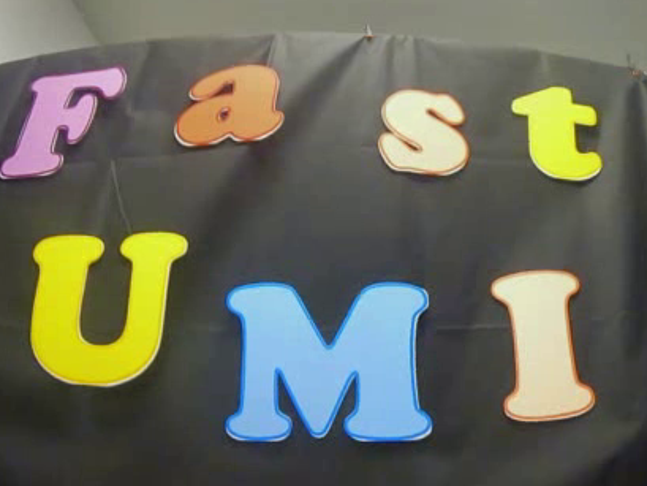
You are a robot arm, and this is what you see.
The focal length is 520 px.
distance from the point at <97, 170> to the point at <359, 26> (centimeters)	206.7
the point at <571, 420> camera depth (centimeters)	74.0
the point at <359, 219> depth (centimeters)	93.5
further back: the point at <359, 26> or the point at <56, 124>	point at <359, 26>
measured depth of the point at <222, 265> (centimeters)	92.3
measured depth of the point at <97, 170> (centimeters)	102.6
